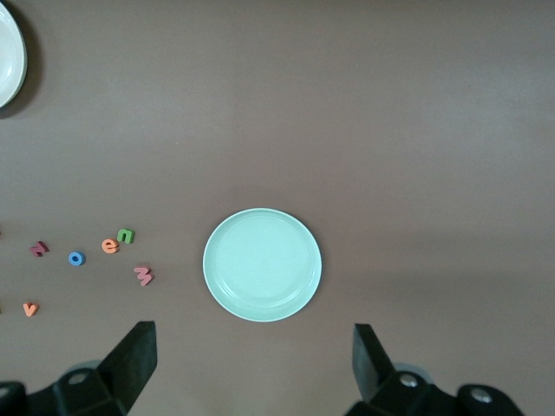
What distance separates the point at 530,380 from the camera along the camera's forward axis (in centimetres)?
58.8

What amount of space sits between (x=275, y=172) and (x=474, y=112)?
1.089 ft

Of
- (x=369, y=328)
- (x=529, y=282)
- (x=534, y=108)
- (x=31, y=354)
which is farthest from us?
(x=31, y=354)

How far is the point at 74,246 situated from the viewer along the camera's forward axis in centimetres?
59.8

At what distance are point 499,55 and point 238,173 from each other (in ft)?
1.473

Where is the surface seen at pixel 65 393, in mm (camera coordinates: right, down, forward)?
(-64, 55, 99)

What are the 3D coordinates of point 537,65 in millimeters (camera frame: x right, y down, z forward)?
(397, -222, 513)

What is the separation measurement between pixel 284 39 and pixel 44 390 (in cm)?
53.7

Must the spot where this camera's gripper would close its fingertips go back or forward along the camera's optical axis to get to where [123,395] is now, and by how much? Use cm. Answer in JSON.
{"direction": "back", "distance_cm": 4.5}

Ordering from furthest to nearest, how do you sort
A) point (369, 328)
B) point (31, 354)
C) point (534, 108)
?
point (31, 354) → point (534, 108) → point (369, 328)

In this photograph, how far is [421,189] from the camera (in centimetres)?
55.1

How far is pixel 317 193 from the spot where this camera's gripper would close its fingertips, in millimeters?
413

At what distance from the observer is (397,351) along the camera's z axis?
23.41 inches

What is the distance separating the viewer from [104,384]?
109mm

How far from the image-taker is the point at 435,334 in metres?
0.586

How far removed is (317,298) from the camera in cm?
58.9

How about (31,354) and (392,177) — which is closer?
(392,177)

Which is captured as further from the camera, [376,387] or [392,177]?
[392,177]

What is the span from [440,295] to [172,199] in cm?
49.0

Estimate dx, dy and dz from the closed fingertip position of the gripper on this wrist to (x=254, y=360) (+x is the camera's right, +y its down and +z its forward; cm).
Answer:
(-3.5, 21.9, 45.0)

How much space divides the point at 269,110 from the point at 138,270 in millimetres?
361

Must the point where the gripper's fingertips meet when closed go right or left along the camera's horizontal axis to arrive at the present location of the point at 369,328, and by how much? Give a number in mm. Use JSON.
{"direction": "right", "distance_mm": 48}

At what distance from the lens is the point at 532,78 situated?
1.693 ft

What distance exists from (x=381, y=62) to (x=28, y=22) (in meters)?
0.576

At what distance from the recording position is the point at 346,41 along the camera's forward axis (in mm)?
522

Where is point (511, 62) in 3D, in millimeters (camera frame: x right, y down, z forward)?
(358, -227, 514)

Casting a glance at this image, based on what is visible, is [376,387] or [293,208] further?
[293,208]
